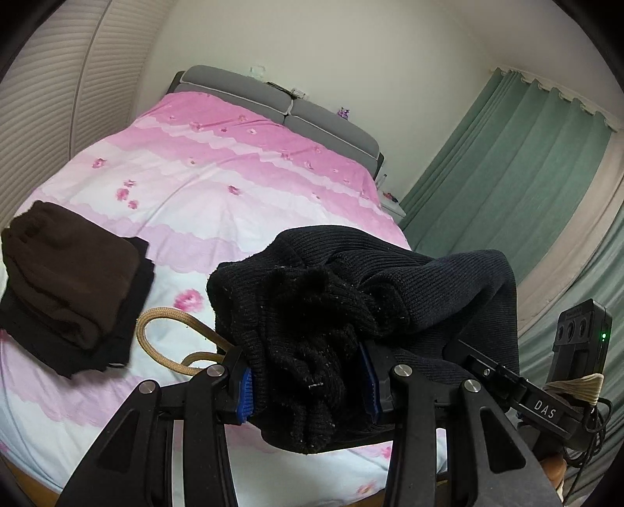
[request] i need the depth for the point at (325, 70)
1) 58.2in 2) 35.8in
[reply] 1
[request] how far apart the pants at (312, 324) and the tan drawstring at (140, 332)
1) 8.9in 2) 19.3in 3) 4.1in 4) 41.7in
[reply] 3
[request] Tell me the distance from the camera to the tan drawstring at (140, 332).
1) 4.6in 2) 2.6in
[reply] 1
[request] Tell me how far into the scene the pants at (312, 324) sits, measured from the camera.
1) 2.9in 2) 1.8in 3) 4.5in
[reply] 3
[request] How far away from the viewer does the point at (309, 175) sit?
1) 5.7in 2) 11.6in 3) 47.2in 4) 23.4in
[reply] 3
[request] What's the z-distance of the point at (329, 136) from the camera?
1) 45.6in 2) 65.6in 3) 94.3in
[reply] 2
[request] Distance from camera to the point at (353, 96): does it exceed 100in?
1) No 2) Yes
[reply] 1
[request] Under 70in from the camera, the point at (211, 116)?
1) Yes 2) No
[reply] 1
